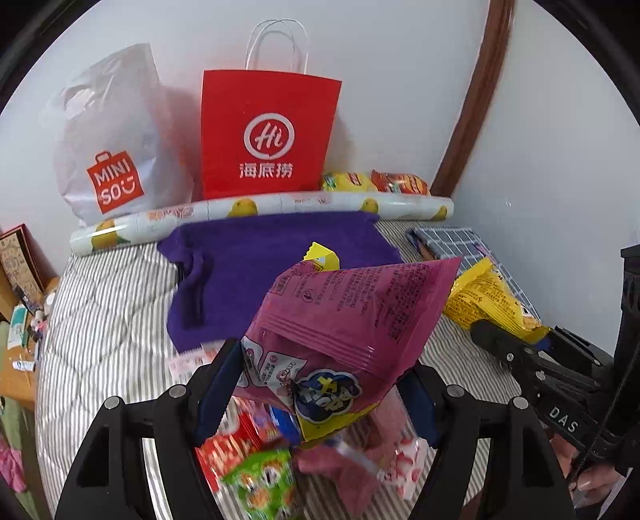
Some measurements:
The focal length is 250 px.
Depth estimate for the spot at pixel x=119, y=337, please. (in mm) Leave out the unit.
231
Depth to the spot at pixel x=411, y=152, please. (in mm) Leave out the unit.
605
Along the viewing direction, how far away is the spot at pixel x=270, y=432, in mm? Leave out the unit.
189
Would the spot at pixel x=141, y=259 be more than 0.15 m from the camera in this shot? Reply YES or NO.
YES
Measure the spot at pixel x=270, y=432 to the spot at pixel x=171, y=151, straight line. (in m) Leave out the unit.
0.409
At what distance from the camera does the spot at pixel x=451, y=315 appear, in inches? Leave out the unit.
6.3
